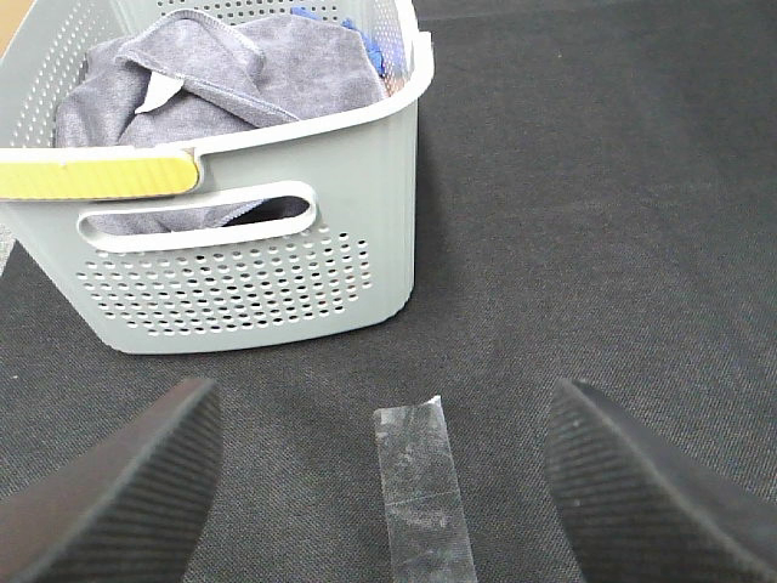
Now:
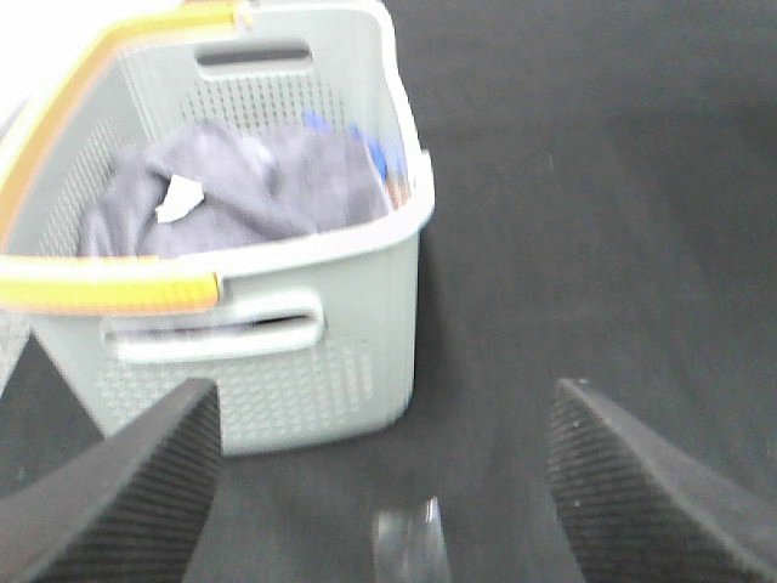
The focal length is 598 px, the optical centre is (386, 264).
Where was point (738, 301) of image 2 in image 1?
[755, 191]
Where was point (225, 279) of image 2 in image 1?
[203, 157]
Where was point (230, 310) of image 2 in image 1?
[212, 194]
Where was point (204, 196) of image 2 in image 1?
[183, 84]
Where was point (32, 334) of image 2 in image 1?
[17, 241]
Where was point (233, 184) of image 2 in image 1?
[215, 71]
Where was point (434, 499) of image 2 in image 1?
[436, 393]
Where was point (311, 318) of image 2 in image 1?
[301, 203]
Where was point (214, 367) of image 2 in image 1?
[199, 256]
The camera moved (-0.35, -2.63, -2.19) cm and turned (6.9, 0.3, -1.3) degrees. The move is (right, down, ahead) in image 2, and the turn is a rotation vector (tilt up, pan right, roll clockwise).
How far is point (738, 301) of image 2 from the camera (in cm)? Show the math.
In image 1: (755, 191)
Lens distortion: small
Without the rotation = (755, 191) rotated by (-6.9, -0.3, 1.3) degrees = (749, 272)
Shift in y = 272 - 301 = -29 px
Pixels from centre = 272 - 264 = 8 px
Depth = (focal length × move down - pixels from centre × move ahead) / shift = (598 × (-2.63) - 8 × (-2.19)) / (-29) = (-1572.74 - (-17.52)) / (-29) = -1555.22 / (-29) = 53.6 cm
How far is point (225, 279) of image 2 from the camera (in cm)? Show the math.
In image 1: (203, 157)
Lens distortion: small
Without the rotation = (203, 157) rotated by (-6.9, -0.3, 1.3) degrees = (204, 226)
Shift in y = 226 - 279 = -53 px
Pixels from centre = 226 - 264 = -38 px
Depth = (focal length × move down - pixels from centre × move ahead) / shift = (598 × (-2.63) - (-38) × (-2.19)) / (-53) = (-1572.74 - 83.22) / (-53) = -1655.96 / (-53) = 31.2 cm
